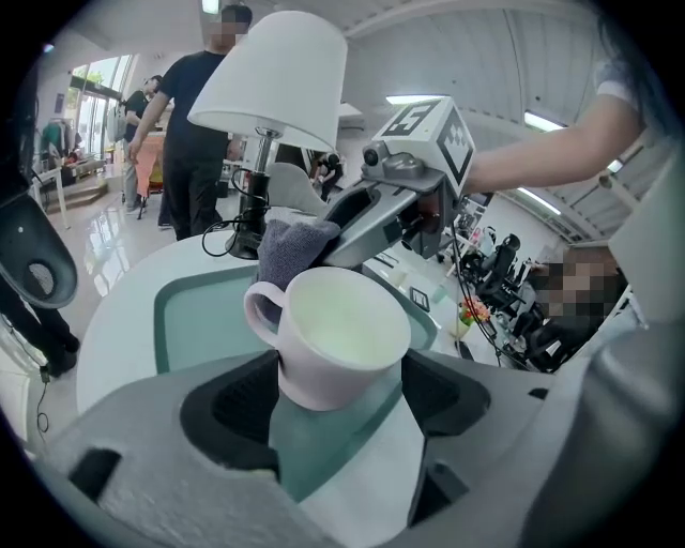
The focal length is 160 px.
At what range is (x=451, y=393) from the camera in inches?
1.69

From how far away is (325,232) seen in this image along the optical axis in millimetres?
110

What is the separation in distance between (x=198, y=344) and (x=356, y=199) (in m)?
0.22

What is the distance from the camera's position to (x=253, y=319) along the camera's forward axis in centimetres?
11.0

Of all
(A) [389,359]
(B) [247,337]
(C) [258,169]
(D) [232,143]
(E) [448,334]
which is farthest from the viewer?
(D) [232,143]

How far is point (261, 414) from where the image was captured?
59 millimetres

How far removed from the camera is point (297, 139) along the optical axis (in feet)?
0.67

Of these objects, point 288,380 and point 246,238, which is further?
point 246,238

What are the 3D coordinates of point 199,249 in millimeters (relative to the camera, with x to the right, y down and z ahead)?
(-239, -39, 219)

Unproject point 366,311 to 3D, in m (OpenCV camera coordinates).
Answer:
(0.017, 0.027, 0.108)

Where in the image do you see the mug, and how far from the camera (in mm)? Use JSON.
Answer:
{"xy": [344, 328], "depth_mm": 98}

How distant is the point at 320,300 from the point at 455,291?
307.0 centimetres

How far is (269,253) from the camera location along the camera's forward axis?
0.10 metres

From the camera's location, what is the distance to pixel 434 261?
322.1 centimetres

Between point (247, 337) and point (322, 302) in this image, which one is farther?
point (247, 337)

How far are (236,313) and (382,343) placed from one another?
16.7 centimetres

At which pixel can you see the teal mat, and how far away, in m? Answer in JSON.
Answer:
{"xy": [197, 311], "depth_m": 0.145}

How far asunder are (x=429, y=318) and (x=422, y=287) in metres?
0.79

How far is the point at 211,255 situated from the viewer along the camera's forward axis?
0.20 meters
